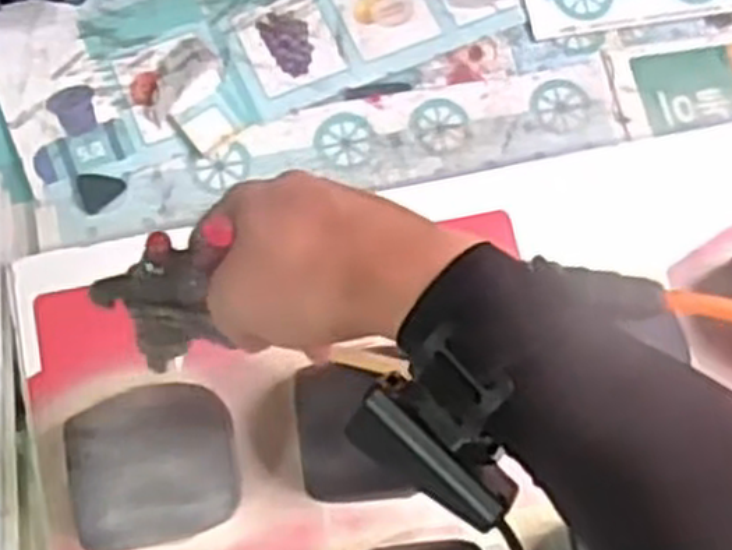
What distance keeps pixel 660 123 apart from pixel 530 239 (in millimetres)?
129

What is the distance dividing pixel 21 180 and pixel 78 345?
0.116 m

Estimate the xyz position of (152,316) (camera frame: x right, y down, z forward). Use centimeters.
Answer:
(-10.2, 2.0, 50.8)

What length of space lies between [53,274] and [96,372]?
0.066 meters

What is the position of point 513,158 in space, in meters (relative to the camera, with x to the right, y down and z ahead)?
(0.099, -0.079, 0.725)

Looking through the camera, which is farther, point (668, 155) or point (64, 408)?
point (668, 155)

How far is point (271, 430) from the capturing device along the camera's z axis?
0.639 m

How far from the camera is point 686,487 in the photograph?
383 millimetres

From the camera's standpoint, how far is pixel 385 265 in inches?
16.30

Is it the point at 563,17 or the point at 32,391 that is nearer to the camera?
the point at 32,391

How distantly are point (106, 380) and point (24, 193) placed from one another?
0.133 meters

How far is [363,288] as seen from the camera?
41.1 cm

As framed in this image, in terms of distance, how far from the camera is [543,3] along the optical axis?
75.2cm

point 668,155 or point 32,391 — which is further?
point 668,155

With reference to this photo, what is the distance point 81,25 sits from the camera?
71.1 cm

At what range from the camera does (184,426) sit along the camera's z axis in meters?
0.604

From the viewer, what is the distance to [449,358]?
1.285 feet

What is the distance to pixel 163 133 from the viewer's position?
69.1cm

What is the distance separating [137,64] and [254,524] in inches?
12.12

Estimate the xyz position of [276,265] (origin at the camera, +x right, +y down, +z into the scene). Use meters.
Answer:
(-0.036, -0.004, 0.424)

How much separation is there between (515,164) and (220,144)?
198 millimetres
